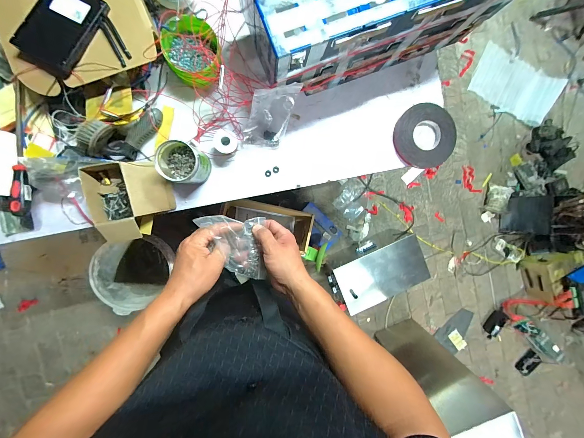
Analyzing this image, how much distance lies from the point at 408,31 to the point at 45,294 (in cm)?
184.3

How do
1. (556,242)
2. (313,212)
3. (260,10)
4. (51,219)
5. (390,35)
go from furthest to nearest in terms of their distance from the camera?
1. (556,242)
2. (313,212)
3. (51,219)
4. (390,35)
5. (260,10)

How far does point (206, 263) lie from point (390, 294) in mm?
1134

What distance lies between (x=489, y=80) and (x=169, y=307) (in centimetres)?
205.0

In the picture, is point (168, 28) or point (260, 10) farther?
point (168, 28)

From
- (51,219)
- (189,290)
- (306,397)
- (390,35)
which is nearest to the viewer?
(306,397)

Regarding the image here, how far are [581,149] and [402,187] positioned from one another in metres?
1.181

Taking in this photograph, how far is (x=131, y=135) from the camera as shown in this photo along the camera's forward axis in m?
0.549

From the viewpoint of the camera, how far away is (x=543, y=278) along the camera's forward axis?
147.1cm

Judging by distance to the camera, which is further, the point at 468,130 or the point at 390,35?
the point at 468,130

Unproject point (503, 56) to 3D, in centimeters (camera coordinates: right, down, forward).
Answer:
(129.4, -99.7, 150.9)

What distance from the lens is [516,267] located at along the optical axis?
1.595 metres

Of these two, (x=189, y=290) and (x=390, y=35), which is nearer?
(x=189, y=290)

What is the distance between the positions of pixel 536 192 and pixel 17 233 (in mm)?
2473

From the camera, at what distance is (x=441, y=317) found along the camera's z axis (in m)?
1.504

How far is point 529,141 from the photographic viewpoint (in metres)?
1.578

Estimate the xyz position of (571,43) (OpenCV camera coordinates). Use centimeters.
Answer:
(185.6, -116.4, 163.7)

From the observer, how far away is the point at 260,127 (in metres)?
0.613

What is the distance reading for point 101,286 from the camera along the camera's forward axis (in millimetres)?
980

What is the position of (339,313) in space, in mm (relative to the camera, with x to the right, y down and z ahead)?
(74, 147, 381)

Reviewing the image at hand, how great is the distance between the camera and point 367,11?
1.365ft

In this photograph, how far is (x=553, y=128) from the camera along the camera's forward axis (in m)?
1.664

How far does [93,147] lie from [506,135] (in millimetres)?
2084
